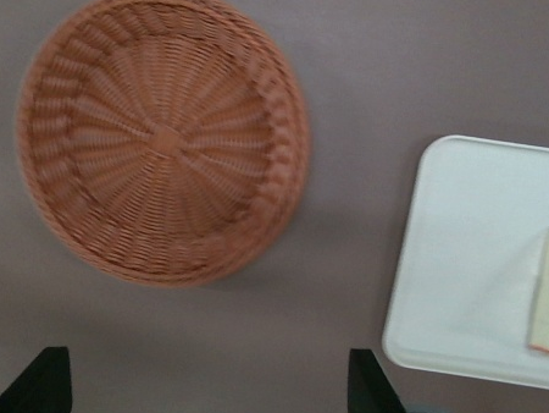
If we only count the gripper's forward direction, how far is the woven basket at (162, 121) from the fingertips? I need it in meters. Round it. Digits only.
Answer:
0.35
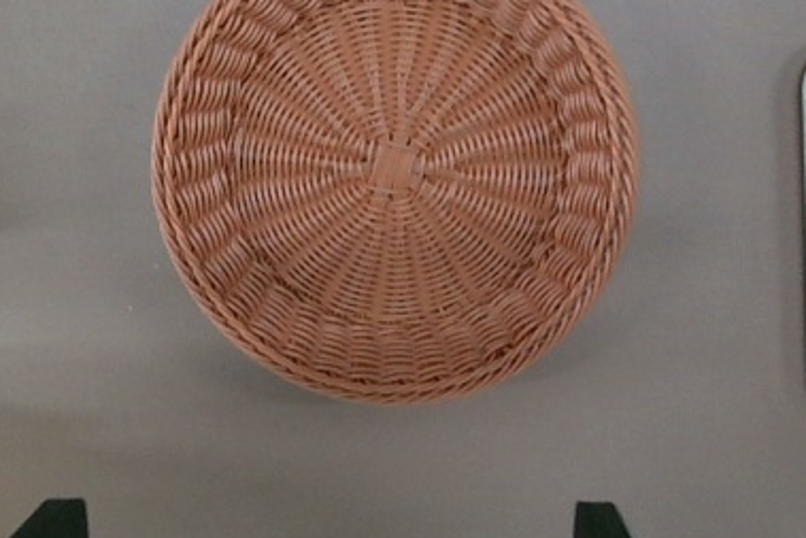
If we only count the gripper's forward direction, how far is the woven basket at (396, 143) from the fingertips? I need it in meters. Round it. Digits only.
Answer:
0.38
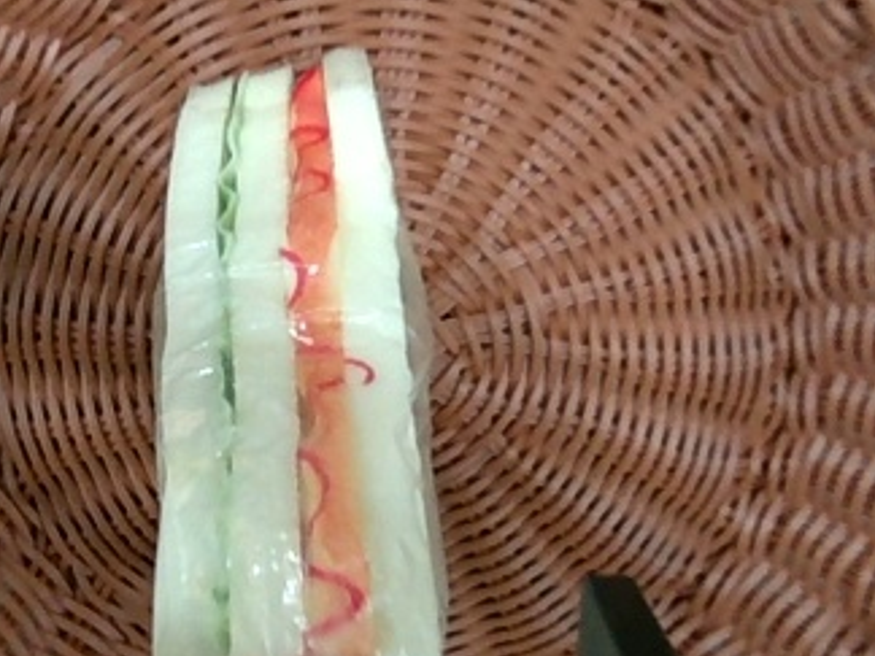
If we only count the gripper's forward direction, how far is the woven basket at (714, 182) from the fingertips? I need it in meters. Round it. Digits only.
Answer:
0.12
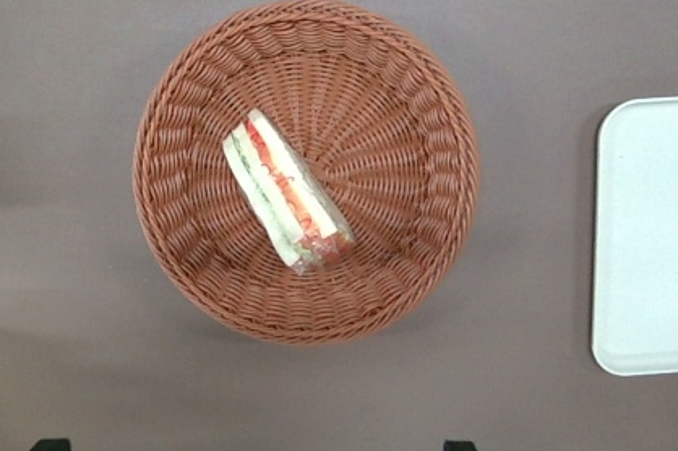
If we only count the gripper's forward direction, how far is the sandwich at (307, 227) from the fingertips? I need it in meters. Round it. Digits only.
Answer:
0.32
